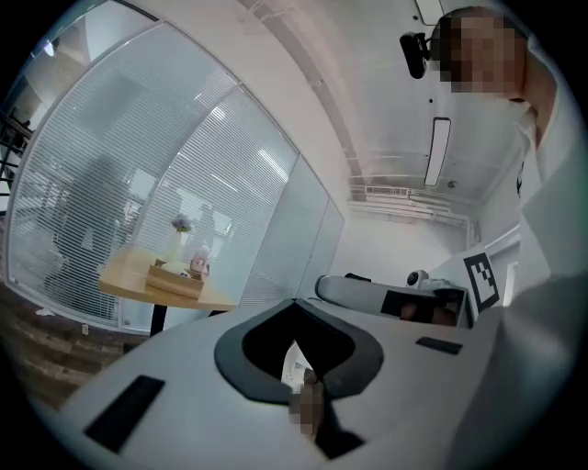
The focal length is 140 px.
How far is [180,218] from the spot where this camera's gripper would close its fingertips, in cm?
86.9

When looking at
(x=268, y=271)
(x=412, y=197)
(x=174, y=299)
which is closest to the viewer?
(x=174, y=299)

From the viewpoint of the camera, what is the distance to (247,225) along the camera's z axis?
1296 mm

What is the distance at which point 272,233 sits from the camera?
5.071ft

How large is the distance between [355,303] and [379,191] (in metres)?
3.15

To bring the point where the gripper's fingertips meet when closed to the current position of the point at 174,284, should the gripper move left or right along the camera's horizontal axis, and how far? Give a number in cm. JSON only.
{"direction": "left", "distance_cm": 47.3}

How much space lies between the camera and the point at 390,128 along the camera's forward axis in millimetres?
1640

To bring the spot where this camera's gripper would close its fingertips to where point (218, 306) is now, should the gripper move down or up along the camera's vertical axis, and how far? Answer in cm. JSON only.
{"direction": "down", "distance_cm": 26.9}

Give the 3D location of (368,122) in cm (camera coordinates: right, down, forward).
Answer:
(122.5, -182.7, 172.9)

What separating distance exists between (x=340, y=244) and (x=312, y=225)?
1.40m

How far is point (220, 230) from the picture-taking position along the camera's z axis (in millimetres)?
1093

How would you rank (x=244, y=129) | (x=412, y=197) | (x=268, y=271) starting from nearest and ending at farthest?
(x=244, y=129) < (x=268, y=271) < (x=412, y=197)

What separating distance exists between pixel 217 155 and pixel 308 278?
2169 millimetres

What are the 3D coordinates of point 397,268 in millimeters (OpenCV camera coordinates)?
(2193, 727, 2492)

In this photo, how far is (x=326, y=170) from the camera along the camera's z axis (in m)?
2.22

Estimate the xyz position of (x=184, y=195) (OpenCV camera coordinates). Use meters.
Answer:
(-0.782, -0.281, 0.822)

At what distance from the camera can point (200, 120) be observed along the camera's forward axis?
29.66 inches

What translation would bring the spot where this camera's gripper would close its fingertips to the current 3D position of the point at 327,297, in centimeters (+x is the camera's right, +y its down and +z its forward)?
(2.2, 0.2, 0.3)

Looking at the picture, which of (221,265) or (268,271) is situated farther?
(268,271)

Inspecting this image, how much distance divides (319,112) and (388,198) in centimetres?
215.2

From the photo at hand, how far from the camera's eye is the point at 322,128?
1.95 m

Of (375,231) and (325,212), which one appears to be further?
(375,231)

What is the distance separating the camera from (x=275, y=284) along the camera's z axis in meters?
1.71

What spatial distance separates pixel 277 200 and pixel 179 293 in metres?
1.29

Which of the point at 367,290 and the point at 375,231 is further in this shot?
the point at 375,231

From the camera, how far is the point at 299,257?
203.7 cm

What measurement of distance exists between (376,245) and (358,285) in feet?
10.93
